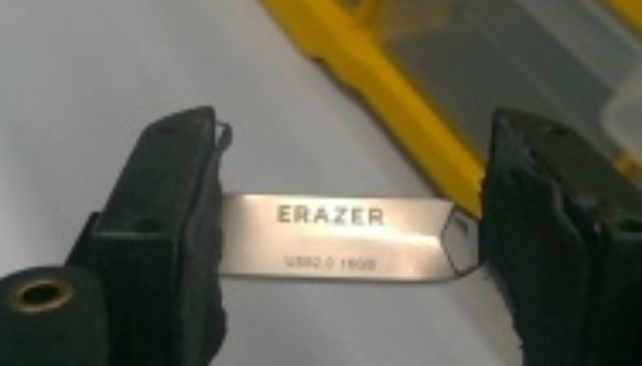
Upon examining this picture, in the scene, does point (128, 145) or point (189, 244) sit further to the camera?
point (128, 145)

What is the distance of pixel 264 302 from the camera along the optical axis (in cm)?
24.3

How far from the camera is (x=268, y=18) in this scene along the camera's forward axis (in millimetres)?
339

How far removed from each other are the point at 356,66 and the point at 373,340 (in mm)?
115

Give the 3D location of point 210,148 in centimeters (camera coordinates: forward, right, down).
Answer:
(9.2, -1.4, -0.4)

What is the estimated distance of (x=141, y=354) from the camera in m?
0.075

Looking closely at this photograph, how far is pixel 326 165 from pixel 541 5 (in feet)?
0.334

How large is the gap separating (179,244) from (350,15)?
0.257 m

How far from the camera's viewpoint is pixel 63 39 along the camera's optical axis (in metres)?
0.287

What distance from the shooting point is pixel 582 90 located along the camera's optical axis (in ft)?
0.793

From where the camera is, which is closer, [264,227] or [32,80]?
[264,227]

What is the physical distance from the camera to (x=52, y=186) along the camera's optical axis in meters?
0.243

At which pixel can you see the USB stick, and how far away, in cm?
[343,234], 8.9 cm

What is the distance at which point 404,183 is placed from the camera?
0.300 metres

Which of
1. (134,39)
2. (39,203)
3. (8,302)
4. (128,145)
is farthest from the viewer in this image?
(134,39)

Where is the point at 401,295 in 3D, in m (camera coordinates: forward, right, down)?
(0.264, 0.027, 0.039)

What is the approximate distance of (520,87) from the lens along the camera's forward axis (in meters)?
0.261

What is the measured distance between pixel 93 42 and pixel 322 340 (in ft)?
0.488
